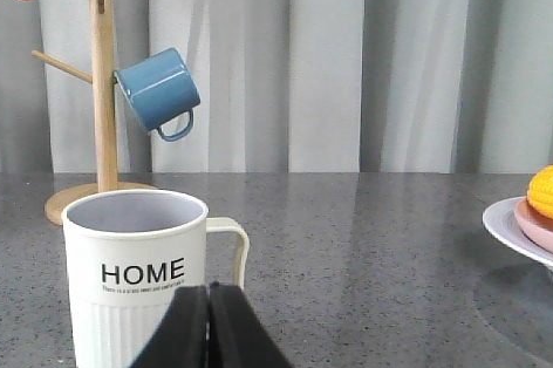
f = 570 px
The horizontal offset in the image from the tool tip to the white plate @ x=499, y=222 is 24.5 centimetres right.
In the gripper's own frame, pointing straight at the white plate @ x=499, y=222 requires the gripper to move down.
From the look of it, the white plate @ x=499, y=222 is 48.7 centimetres from the camera.
